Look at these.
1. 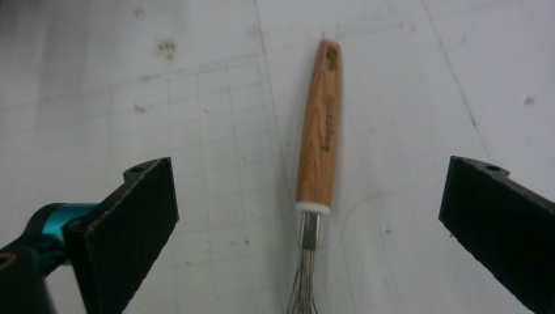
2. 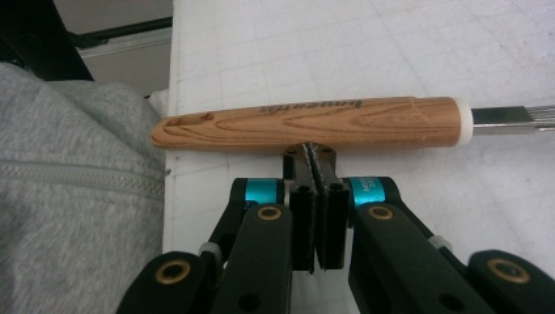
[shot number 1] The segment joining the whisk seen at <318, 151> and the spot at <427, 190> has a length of 2.8 inches.
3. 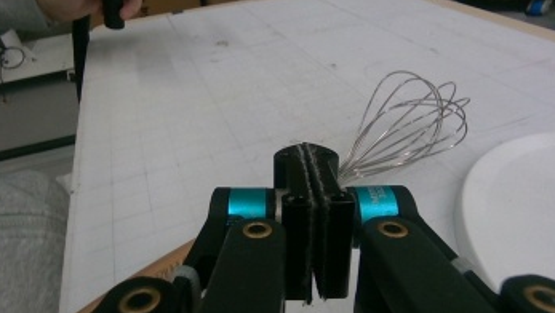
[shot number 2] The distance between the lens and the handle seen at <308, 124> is 3.8 inches.
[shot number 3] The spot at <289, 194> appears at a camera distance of 3.0 inches.
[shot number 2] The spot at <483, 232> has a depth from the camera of 3.8 inches.
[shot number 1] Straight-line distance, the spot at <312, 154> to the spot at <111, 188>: 5.5 inches.
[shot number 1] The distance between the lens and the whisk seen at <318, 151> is 6.4 inches.
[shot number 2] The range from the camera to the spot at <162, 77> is 39.4 inches.
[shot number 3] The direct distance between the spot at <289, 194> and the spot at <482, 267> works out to 5.2 inches.
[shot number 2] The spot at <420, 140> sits 4.0 inches from the camera.
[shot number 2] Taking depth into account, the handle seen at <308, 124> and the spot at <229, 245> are 1.9 inches apart.
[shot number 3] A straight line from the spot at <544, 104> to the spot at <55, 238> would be 15.9 inches long.
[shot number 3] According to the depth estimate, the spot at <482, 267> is 6.4 inches from the camera.
